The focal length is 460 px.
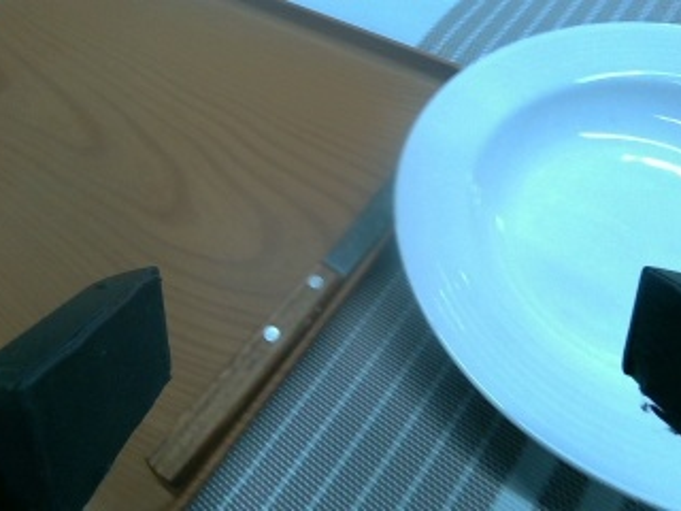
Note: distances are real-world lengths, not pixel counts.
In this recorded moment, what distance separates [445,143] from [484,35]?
12.7 cm

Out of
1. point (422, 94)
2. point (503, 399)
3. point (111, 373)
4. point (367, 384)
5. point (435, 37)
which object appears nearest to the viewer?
point (111, 373)

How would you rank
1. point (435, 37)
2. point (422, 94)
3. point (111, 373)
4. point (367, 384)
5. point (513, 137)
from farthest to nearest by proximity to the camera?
point (435, 37), point (422, 94), point (513, 137), point (367, 384), point (111, 373)

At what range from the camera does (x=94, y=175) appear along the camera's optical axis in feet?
0.807

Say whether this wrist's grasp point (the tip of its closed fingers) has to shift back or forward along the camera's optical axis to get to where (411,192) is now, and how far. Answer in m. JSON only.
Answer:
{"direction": "forward", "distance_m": 0.070}

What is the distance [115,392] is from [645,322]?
91 mm

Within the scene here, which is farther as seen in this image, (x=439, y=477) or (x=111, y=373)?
(x=439, y=477)

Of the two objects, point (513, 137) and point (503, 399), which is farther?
point (513, 137)

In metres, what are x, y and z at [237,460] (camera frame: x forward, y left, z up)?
(0.171, 0.038, -0.076)

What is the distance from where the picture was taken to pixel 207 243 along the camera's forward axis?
21.7cm

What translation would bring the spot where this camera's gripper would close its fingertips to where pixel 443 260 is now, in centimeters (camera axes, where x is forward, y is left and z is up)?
(5.7, -2.6, 0.4)

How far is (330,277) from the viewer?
0.663ft

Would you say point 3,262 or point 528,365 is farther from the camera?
point 3,262

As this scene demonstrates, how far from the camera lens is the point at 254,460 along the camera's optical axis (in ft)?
0.560

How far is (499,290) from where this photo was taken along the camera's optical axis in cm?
16.8

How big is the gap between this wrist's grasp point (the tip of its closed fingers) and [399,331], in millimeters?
83

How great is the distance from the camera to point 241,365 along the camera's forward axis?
0.613 ft

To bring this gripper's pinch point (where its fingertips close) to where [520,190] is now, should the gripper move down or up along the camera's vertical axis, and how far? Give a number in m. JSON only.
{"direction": "up", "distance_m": 0.036}

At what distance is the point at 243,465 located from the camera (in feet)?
0.558

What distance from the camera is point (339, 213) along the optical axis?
0.718 feet

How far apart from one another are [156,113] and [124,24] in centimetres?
9.6

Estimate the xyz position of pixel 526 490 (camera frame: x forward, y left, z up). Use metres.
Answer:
(0.158, -0.064, -0.081)

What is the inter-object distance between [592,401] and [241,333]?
132 mm

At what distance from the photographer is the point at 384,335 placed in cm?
19.0

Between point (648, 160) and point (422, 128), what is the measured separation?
4.26 inches

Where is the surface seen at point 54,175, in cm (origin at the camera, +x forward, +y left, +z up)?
(24.9, 15.2, 4.3)

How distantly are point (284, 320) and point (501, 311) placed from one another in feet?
0.285
